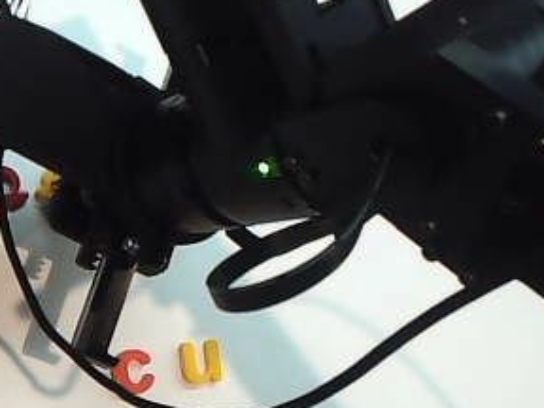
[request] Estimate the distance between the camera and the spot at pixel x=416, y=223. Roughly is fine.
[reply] 24cm
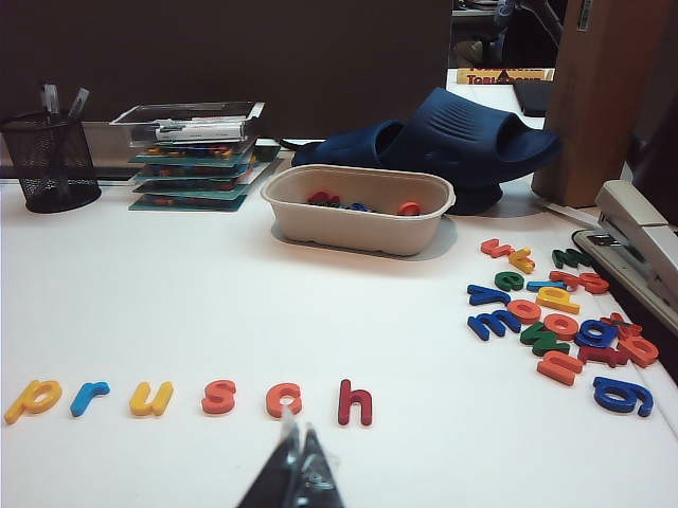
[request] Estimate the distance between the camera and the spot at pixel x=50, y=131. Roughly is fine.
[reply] 53cm
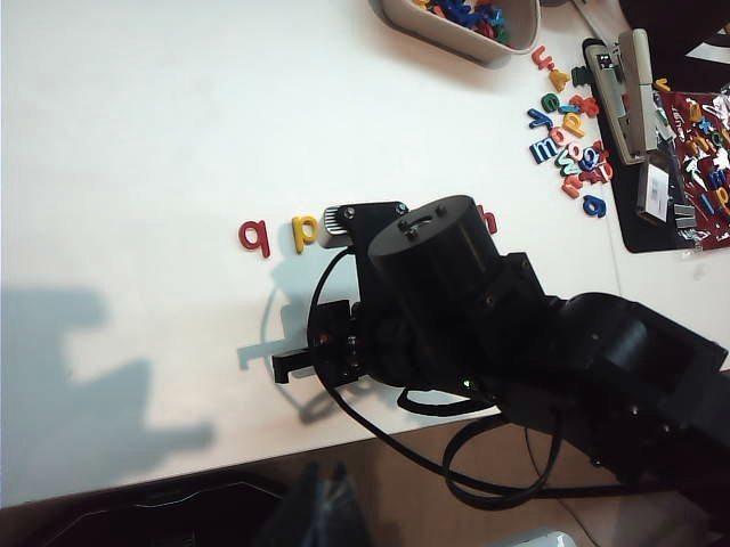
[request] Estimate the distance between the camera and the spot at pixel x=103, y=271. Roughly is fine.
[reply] 39cm
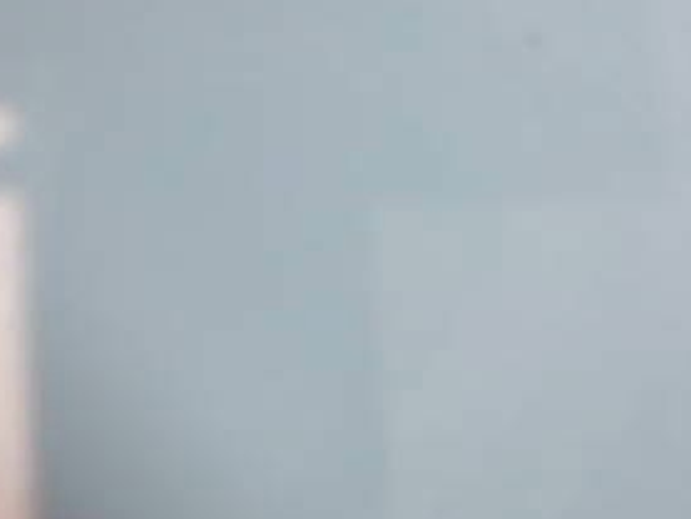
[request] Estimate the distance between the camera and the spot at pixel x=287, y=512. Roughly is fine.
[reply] 10cm
